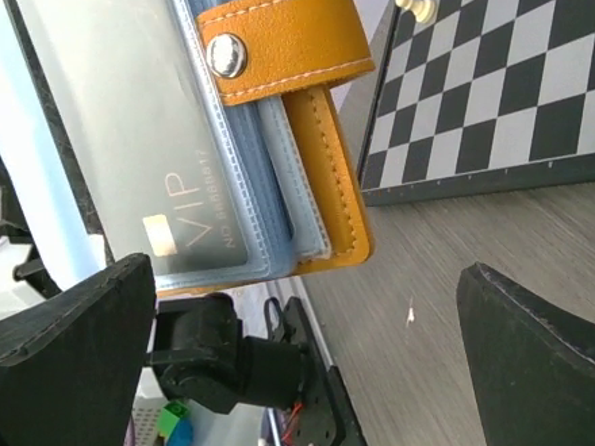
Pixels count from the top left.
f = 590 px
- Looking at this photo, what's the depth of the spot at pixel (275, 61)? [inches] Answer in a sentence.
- The spot at pixel (275, 61) lies at roughly 4.9 inches from the camera.
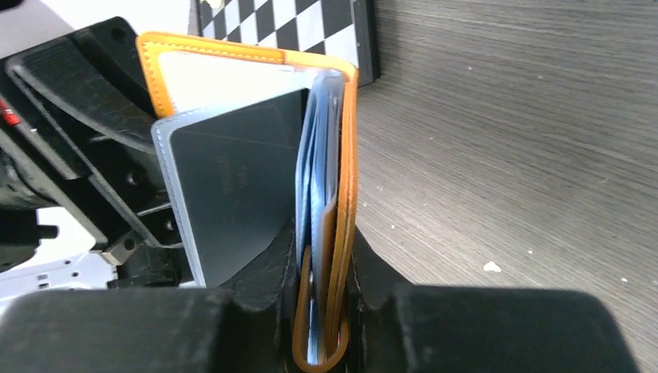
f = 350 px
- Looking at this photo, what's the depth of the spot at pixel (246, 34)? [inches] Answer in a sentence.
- The spot at pixel (246, 34) lies at roughly 15.8 inches from the camera.
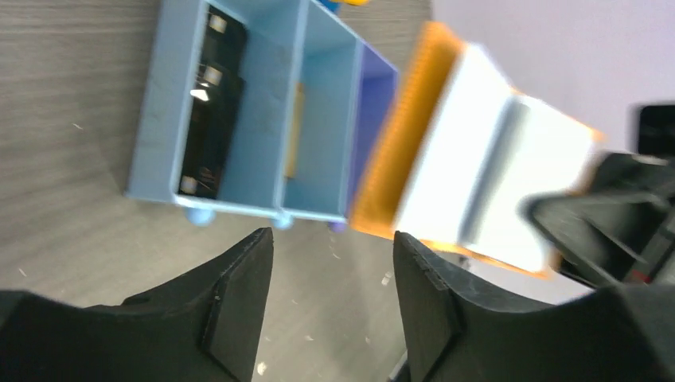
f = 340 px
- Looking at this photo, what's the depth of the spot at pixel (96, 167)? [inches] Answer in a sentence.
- The spot at pixel (96, 167) lies at roughly 8.5 inches from the camera.
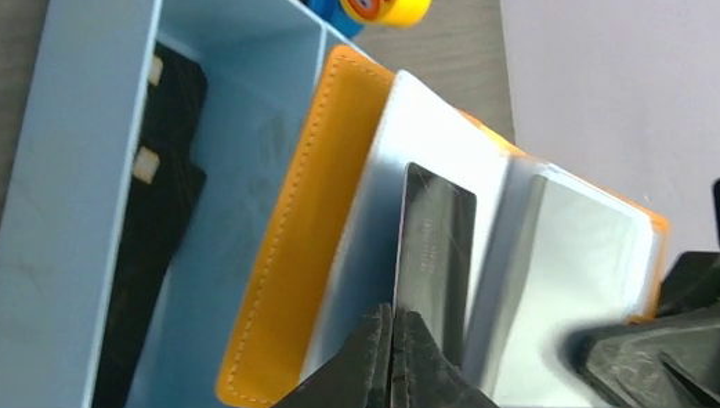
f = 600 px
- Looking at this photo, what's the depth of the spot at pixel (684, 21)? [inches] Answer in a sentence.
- The spot at pixel (684, 21) lies at roughly 22.0 inches from the camera.
